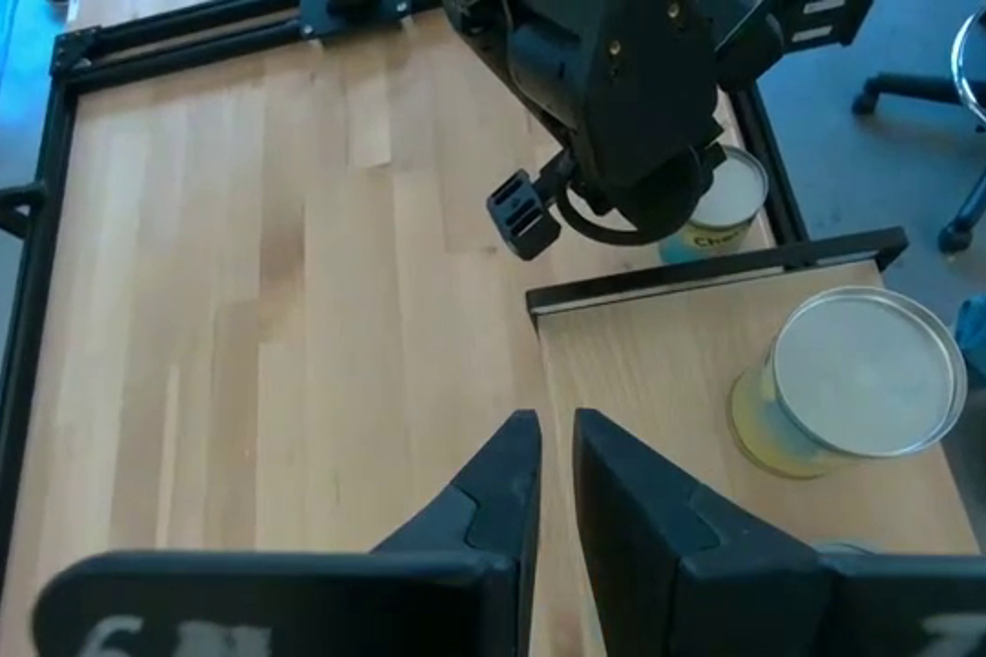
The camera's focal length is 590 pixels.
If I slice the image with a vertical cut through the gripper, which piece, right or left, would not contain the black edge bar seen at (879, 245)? left
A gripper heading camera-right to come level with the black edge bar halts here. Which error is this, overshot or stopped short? stopped short
